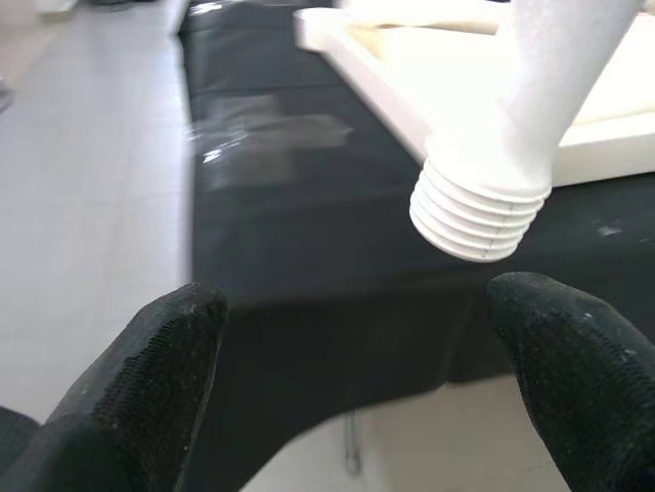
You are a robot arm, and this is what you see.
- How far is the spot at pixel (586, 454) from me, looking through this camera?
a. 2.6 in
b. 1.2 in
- a
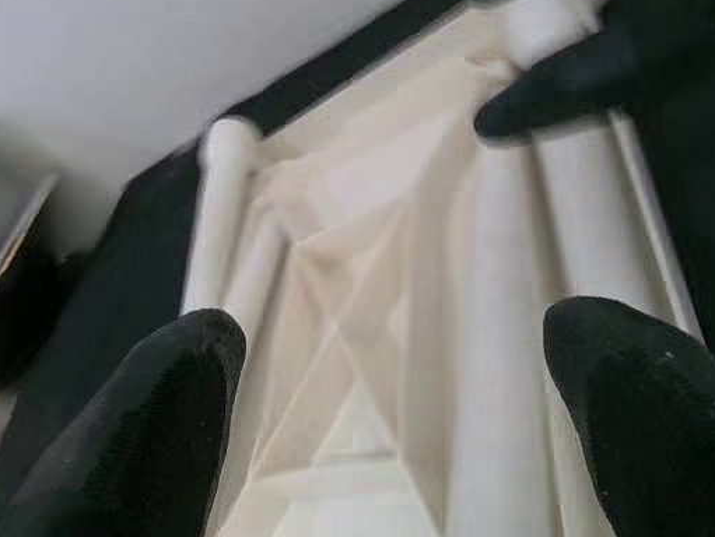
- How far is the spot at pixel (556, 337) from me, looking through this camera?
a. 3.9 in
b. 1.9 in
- a
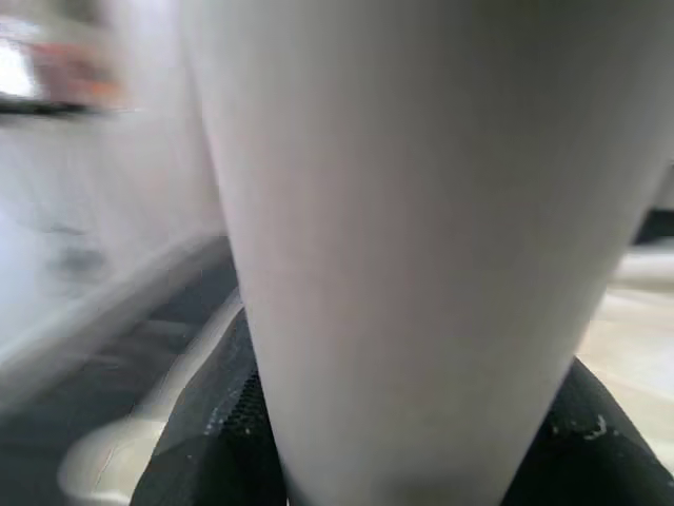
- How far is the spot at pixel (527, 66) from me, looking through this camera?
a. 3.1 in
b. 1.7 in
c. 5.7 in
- b
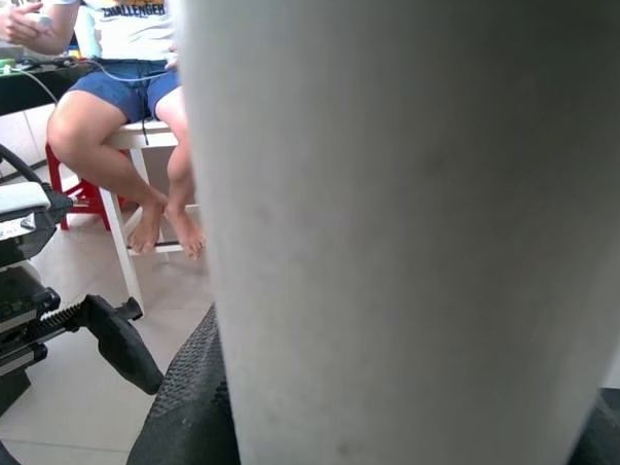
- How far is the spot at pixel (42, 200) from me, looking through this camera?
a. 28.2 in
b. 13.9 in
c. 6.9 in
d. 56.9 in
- c
